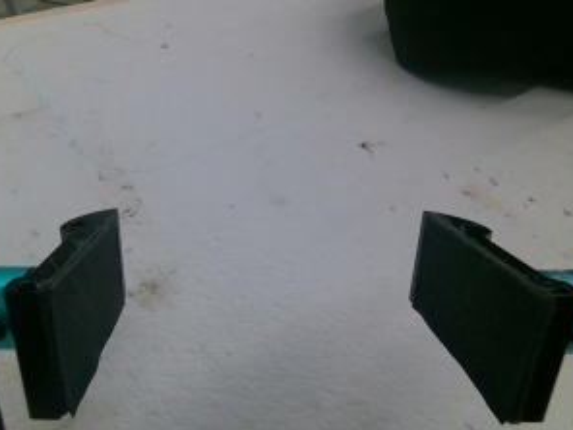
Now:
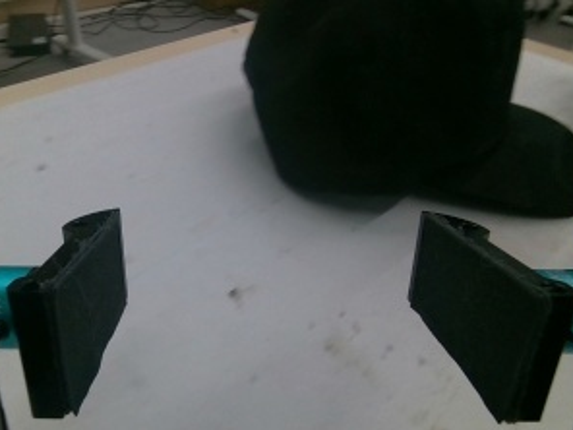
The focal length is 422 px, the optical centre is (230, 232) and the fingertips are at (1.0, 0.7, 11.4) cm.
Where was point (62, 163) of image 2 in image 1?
[183, 44]
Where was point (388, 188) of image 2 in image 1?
[521, 74]
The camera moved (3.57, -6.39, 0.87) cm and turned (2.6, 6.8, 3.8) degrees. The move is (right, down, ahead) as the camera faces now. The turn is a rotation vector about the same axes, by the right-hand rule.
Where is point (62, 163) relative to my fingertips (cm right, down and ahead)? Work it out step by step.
Same point in image 1: (183, 44)
Lens distortion: small
Corrected for the turn = (183, 44) rotated by (-2.6, -6.8, -3.8) degrees = (121, 68)
Parallax in y = 68 − 163 = -95 px
Pixels from centre = 68 − 232 = -164 px
Depth = (focal length × move down − pixels from centre × move ahead) ÷ parallax = (422 × (-6.39) − (-164) × 0.87) ÷ (-95) = (-2696.58 − (-142.68)) ÷ (-95) = -2553.9 ÷ (-95) = 26.9 cm
Right of the camera = (x − centre x) × depth ÷ focal length = (62 − 230) × 26.9 ÷ 422 = -10.7 cm
Down from the camera = (y − centre y) × depth ÷ focal length = (163 − 232) × 26.9 ÷ 422 = -4.4 cm
Offset = (right, down, depth) − fingertips = (-10.7, -4.4, 26.9) − (1.0, 0.7, 11.4) = (-11.7, -5.1, 15.5) cm
Would the fingertips close on that exact spot? no
